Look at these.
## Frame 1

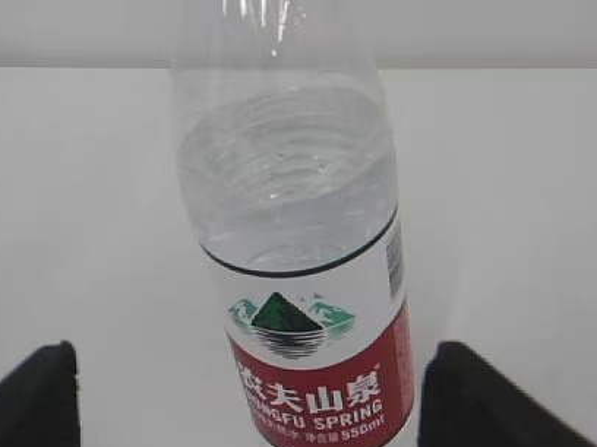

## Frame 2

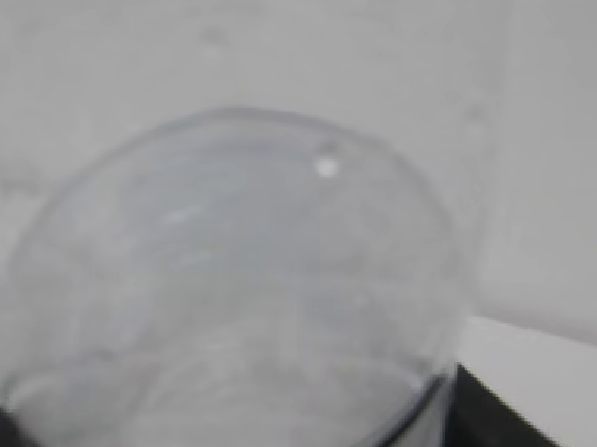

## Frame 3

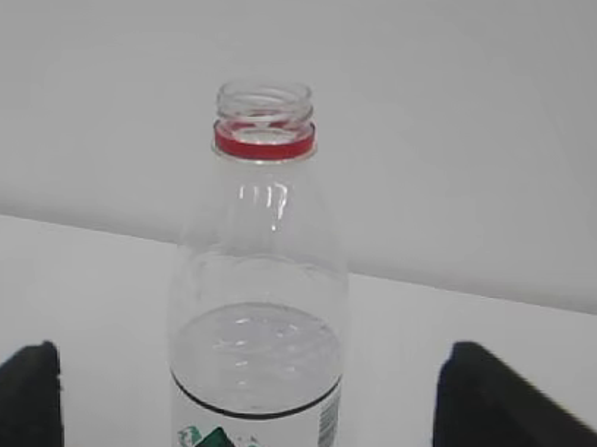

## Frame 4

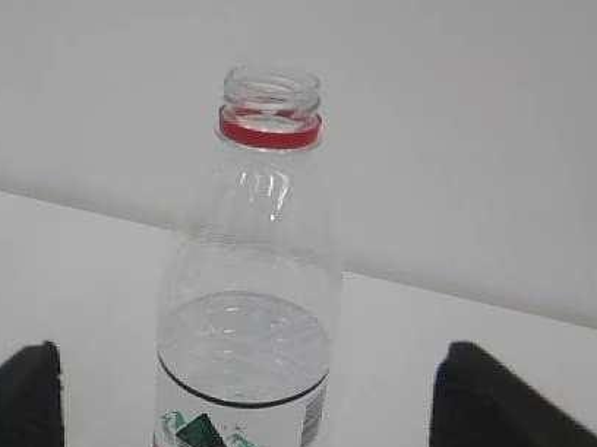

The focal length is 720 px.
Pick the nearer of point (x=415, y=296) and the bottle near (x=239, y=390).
bottle near (x=239, y=390)
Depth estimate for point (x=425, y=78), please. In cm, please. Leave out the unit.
47.8
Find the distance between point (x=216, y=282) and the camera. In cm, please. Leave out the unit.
22.7
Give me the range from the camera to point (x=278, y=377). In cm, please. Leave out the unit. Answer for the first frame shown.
23.2
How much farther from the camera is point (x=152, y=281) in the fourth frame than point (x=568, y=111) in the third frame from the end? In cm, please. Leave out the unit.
9.4
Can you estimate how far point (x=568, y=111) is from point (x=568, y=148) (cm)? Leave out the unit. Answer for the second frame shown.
2.2
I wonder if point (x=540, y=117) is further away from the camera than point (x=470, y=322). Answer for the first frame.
Yes.
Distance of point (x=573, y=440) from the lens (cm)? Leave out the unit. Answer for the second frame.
39.9
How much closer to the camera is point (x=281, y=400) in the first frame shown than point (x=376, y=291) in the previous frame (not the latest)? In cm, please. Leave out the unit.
29.0
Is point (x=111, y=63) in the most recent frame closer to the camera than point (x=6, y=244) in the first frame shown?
No.
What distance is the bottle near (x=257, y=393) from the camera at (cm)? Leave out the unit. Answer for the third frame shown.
23.0
